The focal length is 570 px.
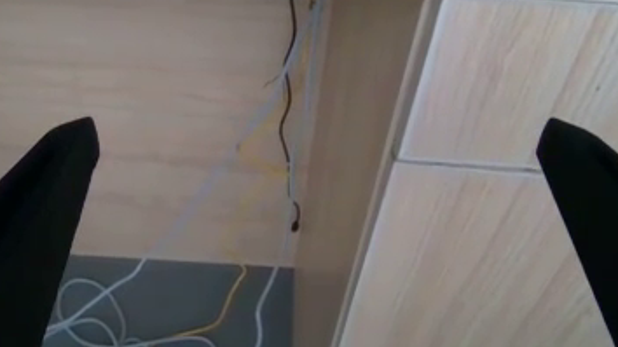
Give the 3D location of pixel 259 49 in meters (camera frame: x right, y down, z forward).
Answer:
(-0.077, -0.187, 0.848)

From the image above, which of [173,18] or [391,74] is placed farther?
[173,18]

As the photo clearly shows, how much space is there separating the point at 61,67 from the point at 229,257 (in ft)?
1.750

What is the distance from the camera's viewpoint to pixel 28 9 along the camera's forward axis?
78.8cm

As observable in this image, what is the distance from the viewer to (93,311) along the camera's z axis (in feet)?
3.663

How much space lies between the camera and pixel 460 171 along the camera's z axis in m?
0.423

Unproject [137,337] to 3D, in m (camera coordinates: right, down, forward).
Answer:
(-0.337, 0.322, 1.094)

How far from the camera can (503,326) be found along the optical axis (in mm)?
590

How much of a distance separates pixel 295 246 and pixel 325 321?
1.606 ft

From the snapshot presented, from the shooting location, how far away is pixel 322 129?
0.797 m

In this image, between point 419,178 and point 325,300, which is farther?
point 325,300

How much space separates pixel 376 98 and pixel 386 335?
274 millimetres

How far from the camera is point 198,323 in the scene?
3.677 ft

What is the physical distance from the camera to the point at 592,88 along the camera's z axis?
36.8 cm

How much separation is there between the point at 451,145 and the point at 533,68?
0.077 metres

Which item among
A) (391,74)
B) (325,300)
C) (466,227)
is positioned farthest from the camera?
(325,300)

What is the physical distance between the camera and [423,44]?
13.76 inches

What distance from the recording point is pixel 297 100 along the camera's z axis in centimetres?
89.9

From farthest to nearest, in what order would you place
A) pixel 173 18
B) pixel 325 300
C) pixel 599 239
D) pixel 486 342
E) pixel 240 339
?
pixel 240 339 → pixel 173 18 → pixel 325 300 → pixel 486 342 → pixel 599 239

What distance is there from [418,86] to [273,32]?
0.500m

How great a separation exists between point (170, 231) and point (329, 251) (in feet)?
1.883

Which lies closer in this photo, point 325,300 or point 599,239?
point 599,239

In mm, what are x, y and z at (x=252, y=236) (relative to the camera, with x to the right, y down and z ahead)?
(-120, 132, 1174)
